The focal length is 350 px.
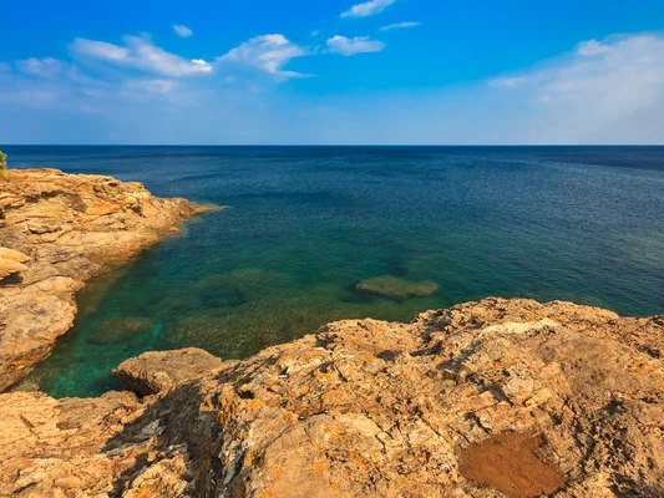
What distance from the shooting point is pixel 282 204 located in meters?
73.8

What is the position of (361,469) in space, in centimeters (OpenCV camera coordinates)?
(70, 521, 833)

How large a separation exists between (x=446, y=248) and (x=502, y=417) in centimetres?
3743

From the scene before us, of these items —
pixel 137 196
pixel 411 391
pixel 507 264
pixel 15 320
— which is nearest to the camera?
pixel 411 391

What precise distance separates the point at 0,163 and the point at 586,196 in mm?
103263

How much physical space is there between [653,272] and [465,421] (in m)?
40.6

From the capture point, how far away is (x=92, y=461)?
10741 millimetres

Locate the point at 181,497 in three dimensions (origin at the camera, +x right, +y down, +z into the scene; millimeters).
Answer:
(-3741, 6159, 8656)

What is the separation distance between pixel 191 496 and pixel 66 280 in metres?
32.2

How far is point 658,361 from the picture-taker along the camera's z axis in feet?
40.3

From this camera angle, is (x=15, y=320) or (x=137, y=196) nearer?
(x=15, y=320)

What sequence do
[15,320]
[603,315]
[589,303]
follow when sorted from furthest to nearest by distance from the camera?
[589,303] > [15,320] > [603,315]

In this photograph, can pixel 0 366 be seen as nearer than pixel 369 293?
Yes

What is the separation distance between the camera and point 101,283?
117 feet

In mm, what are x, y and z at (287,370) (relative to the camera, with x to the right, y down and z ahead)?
(-1564, 4212, 12201)

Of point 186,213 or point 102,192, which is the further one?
point 186,213

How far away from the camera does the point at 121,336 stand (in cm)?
2747

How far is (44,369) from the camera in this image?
2343cm

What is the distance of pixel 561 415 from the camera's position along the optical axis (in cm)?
1043

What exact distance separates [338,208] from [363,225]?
45.8 feet

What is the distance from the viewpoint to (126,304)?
3215 centimetres

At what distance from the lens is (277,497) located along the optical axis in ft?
24.6

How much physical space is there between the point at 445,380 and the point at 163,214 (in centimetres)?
5428
